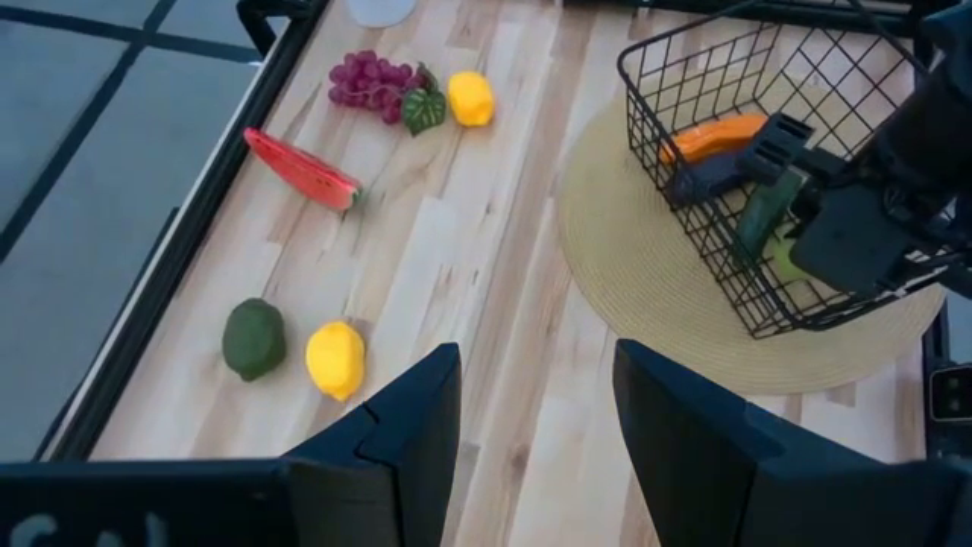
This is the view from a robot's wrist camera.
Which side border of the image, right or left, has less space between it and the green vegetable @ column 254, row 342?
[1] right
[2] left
2
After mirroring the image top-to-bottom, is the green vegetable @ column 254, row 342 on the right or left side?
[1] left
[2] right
1
